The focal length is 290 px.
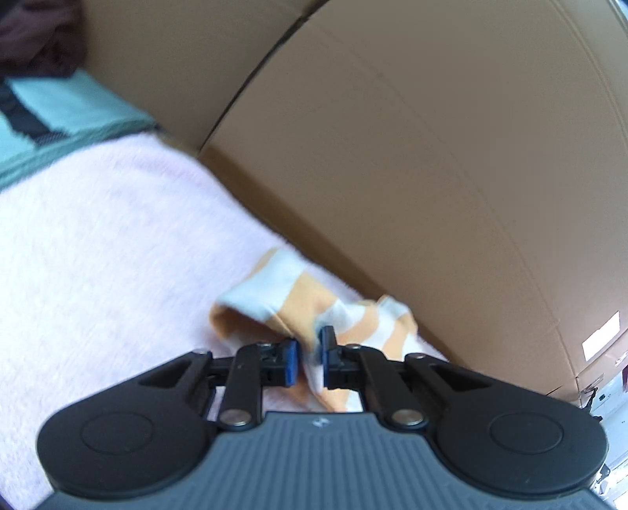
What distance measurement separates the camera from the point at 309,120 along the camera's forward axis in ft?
0.764

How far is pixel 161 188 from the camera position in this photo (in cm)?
19.6

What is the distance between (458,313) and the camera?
329 millimetres

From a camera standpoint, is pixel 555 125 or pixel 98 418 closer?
pixel 98 418

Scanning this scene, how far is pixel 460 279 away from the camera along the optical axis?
0.995 ft

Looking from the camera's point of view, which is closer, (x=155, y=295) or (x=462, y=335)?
(x=155, y=295)

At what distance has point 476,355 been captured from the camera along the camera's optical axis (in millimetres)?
368

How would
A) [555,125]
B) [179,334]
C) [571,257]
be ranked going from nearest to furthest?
[179,334] → [555,125] → [571,257]

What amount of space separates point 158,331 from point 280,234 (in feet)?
0.593

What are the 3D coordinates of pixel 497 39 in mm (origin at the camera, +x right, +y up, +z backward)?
(154, 196, -165)

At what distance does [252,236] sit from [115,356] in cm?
15.8

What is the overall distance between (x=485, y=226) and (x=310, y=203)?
179 millimetres

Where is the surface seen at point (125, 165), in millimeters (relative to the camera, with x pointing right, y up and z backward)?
(-154, 75, -182)

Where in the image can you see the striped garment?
(298,309)

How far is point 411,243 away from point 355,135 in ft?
0.397

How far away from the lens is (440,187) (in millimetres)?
252

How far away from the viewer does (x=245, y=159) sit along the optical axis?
257mm

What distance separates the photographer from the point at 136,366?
0.108 m
